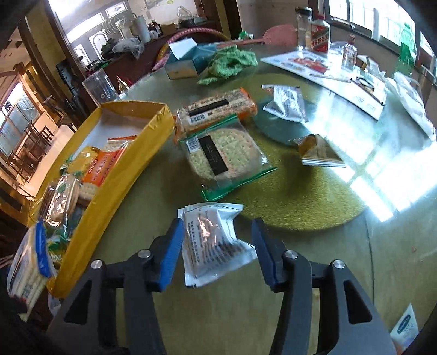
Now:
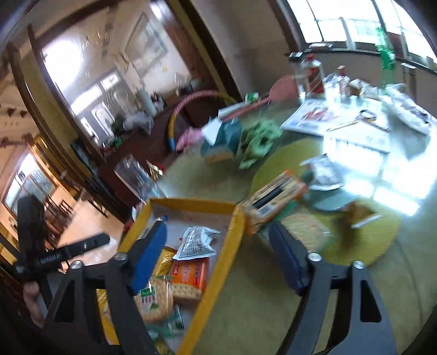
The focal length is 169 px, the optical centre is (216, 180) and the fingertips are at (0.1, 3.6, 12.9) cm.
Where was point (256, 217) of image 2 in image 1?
[185, 123]
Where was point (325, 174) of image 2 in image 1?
[287, 103]
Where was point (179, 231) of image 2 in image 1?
[113, 134]
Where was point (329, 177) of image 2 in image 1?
[291, 107]
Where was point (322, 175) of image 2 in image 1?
[282, 102]
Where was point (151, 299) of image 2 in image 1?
[61, 197]
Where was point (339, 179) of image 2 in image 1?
[303, 114]
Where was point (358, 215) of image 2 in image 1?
[314, 151]
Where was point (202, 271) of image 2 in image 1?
[110, 170]
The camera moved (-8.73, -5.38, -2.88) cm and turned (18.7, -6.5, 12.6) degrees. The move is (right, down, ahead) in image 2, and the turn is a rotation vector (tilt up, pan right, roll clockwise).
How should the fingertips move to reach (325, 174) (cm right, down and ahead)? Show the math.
Same point in image 1: (287, 103)
Lens distortion: too large to triangulate
Estimated depth ≈ 26.4 cm
Right of the camera ≈ 20.0 cm
Down from the camera ≈ -1.0 cm
Offset = (right, down, depth) − fingertips = (20.0, -1.0, 26.4) − (0.1, 3.6, 12.9) = (19.9, -4.6, 13.5) cm
Between the fingers? no
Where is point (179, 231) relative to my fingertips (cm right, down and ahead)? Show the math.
Same point in image 1: (113, 134)
Lens distortion: too large to triangulate
Estimated depth ≈ 31.9 cm
Right of the camera ≈ -7.4 cm
Down from the camera ≈ 10.3 cm
Offset = (right, down, depth) − fingertips = (-7.4, 10.3, 31.9) − (0.1, 3.6, 12.9) = (-7.5, 6.7, 19.0) cm
Between the fingers? no
